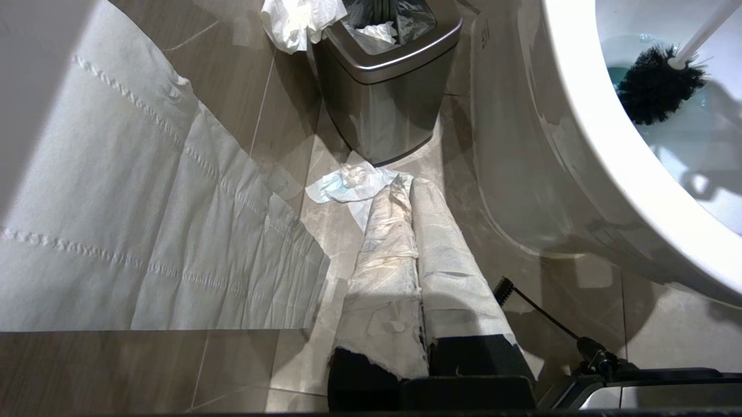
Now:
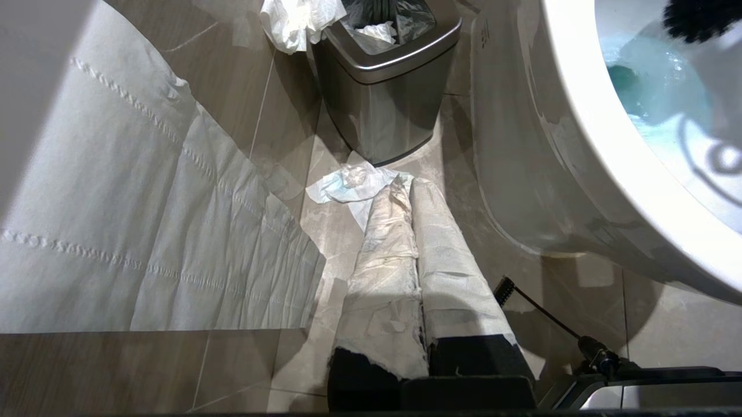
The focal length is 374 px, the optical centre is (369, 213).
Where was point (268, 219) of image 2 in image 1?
[272, 219]
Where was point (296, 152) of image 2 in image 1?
[296, 151]
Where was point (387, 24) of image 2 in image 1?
[388, 24]
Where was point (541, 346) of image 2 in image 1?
[540, 347]
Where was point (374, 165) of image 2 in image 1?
[374, 165]
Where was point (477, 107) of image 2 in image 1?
[477, 107]
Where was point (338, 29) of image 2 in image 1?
[338, 29]
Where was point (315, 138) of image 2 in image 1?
[315, 137]
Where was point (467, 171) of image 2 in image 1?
[467, 172]
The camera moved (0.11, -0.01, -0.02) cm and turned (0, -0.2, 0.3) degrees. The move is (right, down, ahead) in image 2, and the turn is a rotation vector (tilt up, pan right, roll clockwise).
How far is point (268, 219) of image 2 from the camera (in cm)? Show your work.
Same point in image 1: (272, 219)
Lens distortion: small
Corrected for the turn = (272, 219) rotated by (0, 0.2, -0.3) degrees = (273, 219)
Disparity in x = 273 − 268 = 5 px, too small to triangulate
Depth ≈ 29.7 cm
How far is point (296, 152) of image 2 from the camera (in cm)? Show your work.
Same point in image 1: (296, 151)
Lens distortion: small
Corrected for the turn = (296, 151) rotated by (0, 0.2, -0.3) degrees = (297, 151)
Disparity in x = 297 − 296 = 1 px, too small to triangulate
Depth ≈ 70.2 cm
